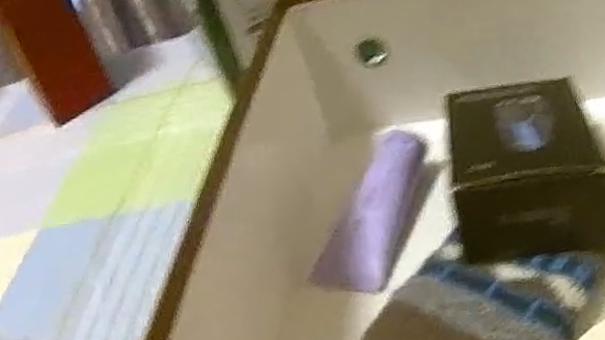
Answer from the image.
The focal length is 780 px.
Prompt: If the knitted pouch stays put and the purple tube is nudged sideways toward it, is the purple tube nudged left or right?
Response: right

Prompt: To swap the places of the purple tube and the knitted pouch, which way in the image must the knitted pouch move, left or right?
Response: left

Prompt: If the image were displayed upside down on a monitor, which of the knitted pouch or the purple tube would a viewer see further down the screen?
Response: the purple tube

